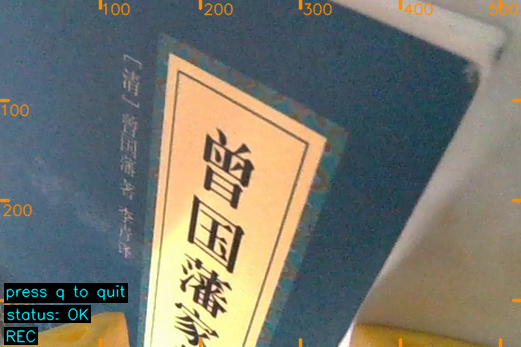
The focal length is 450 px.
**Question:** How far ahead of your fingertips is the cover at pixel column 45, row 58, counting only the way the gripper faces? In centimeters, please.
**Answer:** 3.7

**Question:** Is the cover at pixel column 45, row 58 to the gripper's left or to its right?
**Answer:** left

